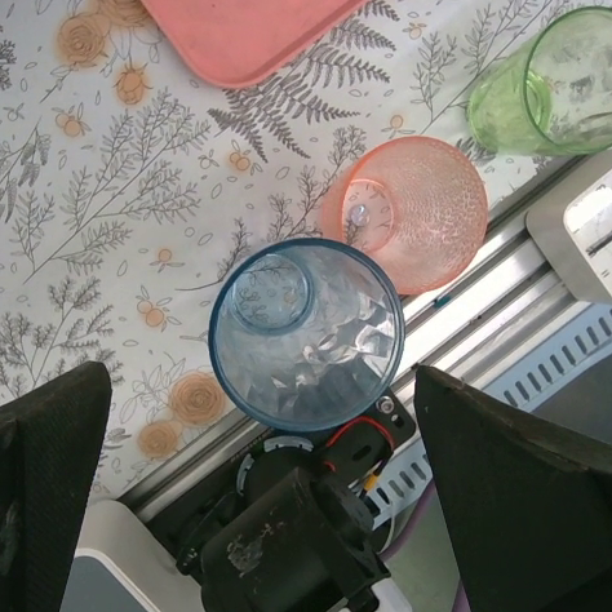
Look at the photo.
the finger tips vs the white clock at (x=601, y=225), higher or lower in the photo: lower
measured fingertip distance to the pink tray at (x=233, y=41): 24.9 cm
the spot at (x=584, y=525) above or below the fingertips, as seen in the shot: below
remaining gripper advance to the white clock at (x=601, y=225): 17.7 cm
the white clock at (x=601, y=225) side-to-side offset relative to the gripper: right 22.4 cm
